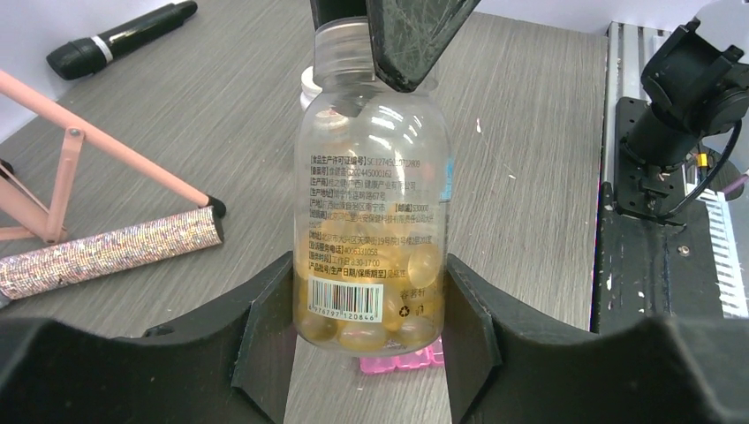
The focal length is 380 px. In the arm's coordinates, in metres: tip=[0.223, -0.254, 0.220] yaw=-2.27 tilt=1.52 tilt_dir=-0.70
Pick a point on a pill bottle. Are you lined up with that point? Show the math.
Pill bottle: at (371, 221)
Going straight down, the gripper lands at: (366, 259)
Offset right in the picture ≈ 0.004 m
Offset up in the picture ≈ -0.014 m (measured parallel to the ground, though from here the point appears above the landing spot)
Picture right, in the arm's axes = (cos(yaw), sin(yaw)) = (cos(-2.27), sin(-2.27)) = (-0.644, -0.765)
Picture up, in the arm's axes = (-sin(yaw), cos(yaw)) = (0.765, -0.644)
Move = offset right × picture right + offset up × picture up = 0.004 × (-0.644, -0.765) + (-0.014) × (0.765, -0.644) = (-0.013, 0.006) m
Goal = tip + move = (0.223, -0.254) + (-0.013, 0.006) = (0.210, -0.248) m
Distance to move = √((-0.013)² + 0.006²) = 0.014 m
Lined up (within 0.02 m)? 0.014 < 0.02, so yes
